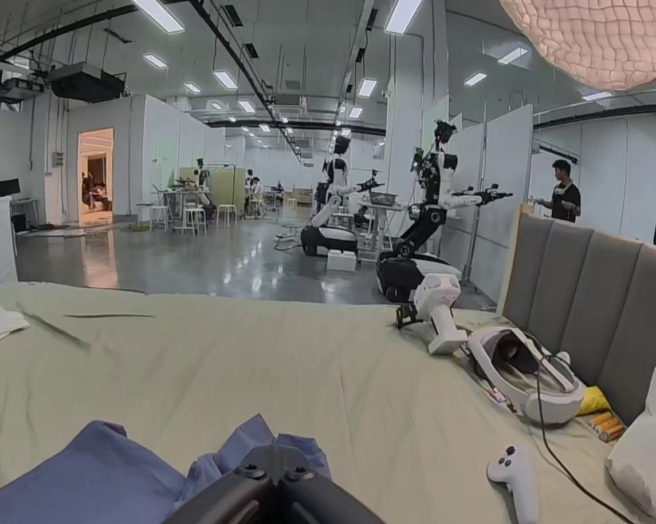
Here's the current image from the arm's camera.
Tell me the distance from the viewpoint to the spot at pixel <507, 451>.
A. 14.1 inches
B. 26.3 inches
A
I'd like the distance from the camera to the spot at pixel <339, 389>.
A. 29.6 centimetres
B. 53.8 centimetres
B
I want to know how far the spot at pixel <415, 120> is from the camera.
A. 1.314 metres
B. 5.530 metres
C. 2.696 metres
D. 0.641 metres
B
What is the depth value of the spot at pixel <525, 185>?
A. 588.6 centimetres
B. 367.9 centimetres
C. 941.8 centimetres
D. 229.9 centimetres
D
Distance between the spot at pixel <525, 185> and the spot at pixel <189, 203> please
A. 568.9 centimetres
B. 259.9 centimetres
A
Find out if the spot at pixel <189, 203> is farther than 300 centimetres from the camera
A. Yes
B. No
A
